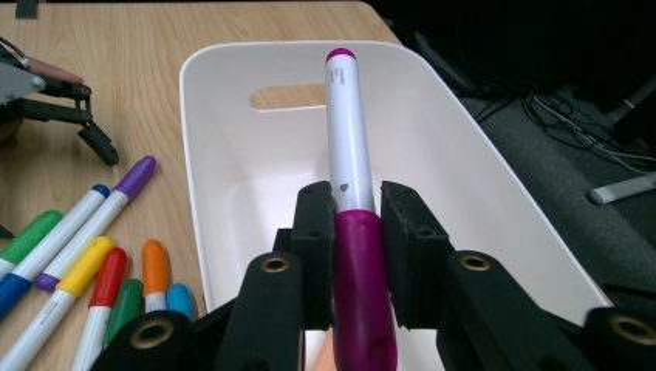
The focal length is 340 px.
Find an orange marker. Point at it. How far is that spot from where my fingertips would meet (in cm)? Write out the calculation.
Where the fingertips would meet: pixel (354, 205), depth ≈ 11.2 cm
Orange marker: pixel (153, 254), depth ≈ 26.7 cm
Forward = object depth − fingertip depth = 26.7 − 11.2 = 15.5 cm
Right of the fingertips ≈ -14.7 cm
Down from the fingertips ≈ 4.8 cm
Total distance = √(forward² + right² + down²) = √(15.5² + (-14.7)² + 4.8²) = 21.9 cm
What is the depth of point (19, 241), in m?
0.251
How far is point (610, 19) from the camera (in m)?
1.403
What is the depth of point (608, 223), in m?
1.321
